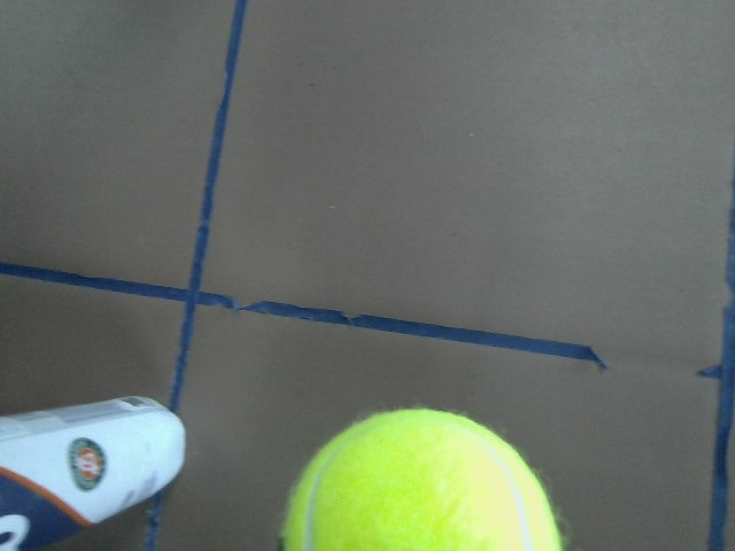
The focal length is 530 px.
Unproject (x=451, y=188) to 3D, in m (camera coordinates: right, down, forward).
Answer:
(0.064, -0.065, 0.408)

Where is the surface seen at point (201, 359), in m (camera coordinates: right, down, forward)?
(-0.133, 0.069, 0.422)

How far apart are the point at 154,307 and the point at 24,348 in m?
0.122

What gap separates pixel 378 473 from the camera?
13.6 centimetres

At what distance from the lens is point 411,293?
40.3 cm

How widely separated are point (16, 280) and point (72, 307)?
61 millimetres

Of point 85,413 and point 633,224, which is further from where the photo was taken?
point 633,224

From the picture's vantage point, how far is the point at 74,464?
301 millimetres

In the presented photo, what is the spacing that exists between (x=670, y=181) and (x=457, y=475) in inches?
13.21

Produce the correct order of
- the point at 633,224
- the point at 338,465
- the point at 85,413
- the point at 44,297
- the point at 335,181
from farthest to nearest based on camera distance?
the point at 44,297 > the point at 335,181 > the point at 633,224 > the point at 85,413 > the point at 338,465

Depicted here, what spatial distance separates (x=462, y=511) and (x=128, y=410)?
31.2 cm

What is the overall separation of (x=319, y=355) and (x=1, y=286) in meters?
0.291

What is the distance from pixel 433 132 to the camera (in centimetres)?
41.7

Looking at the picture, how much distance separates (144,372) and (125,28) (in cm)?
30.5

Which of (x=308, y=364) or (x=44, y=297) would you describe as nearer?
(x=308, y=364)

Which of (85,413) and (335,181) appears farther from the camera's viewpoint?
(335,181)

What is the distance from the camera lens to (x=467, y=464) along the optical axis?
141 mm

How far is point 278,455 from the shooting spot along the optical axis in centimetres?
40.3

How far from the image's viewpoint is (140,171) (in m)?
0.452

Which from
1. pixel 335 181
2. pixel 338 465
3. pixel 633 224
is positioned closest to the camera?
pixel 338 465

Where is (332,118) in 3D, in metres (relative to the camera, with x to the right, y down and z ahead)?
(-0.030, -0.126, 0.431)

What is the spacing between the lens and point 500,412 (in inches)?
15.00

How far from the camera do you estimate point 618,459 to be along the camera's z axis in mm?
364
